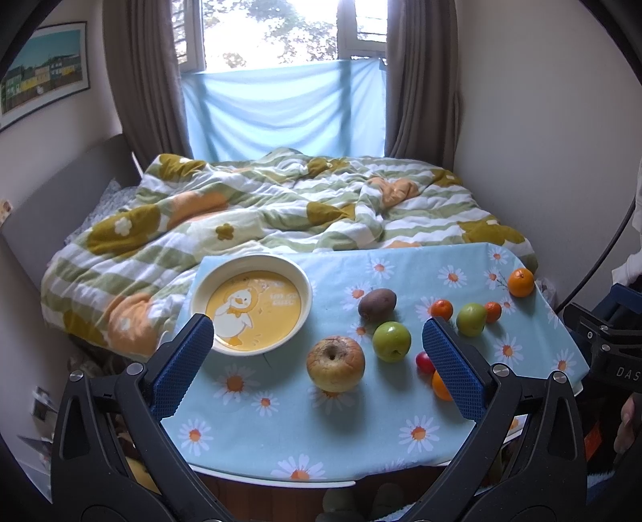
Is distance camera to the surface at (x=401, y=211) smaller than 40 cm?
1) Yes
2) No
2
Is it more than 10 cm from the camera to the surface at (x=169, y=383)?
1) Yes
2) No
2
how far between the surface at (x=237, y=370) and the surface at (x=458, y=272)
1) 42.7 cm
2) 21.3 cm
1
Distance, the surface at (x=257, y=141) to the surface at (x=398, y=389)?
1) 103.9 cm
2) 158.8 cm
2
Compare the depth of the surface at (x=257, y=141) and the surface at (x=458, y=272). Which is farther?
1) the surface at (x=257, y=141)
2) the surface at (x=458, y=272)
1
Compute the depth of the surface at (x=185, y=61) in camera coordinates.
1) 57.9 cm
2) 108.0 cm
2
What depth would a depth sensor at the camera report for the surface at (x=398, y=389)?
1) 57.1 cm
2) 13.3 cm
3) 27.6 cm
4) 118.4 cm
3
